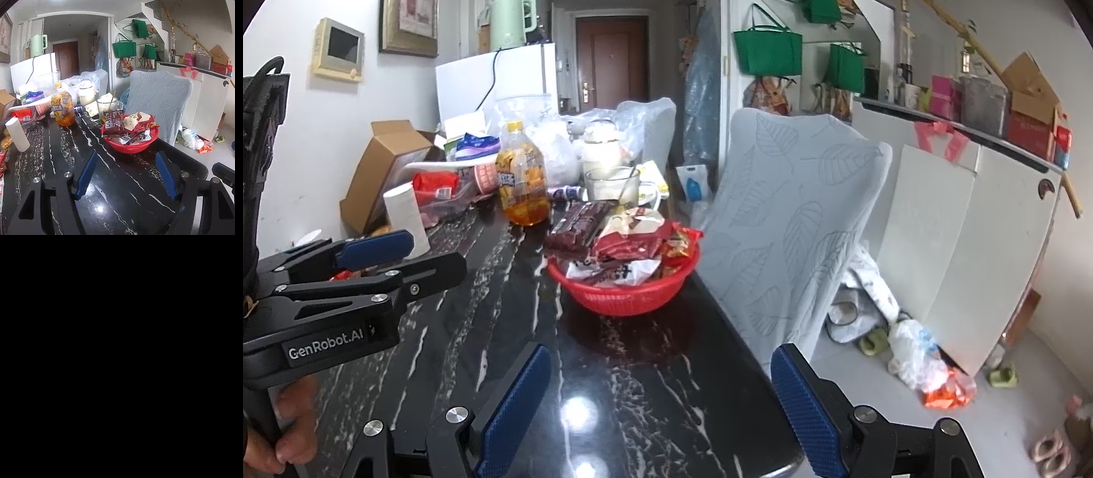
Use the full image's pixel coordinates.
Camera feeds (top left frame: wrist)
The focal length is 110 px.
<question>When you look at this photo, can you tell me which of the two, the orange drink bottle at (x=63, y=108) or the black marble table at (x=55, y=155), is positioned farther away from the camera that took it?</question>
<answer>The orange drink bottle</answer>
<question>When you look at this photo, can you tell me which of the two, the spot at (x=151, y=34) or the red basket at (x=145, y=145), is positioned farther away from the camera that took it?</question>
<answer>The spot at (x=151, y=34)</answer>
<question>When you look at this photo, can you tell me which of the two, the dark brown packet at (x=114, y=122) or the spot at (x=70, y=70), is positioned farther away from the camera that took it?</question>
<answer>The spot at (x=70, y=70)</answer>
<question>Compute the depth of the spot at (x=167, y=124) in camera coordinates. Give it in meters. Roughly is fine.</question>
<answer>0.58 meters</answer>
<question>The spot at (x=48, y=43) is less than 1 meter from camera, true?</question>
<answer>Nope</answer>
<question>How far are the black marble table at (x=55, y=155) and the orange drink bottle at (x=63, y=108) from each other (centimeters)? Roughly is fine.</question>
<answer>20 centimeters</answer>
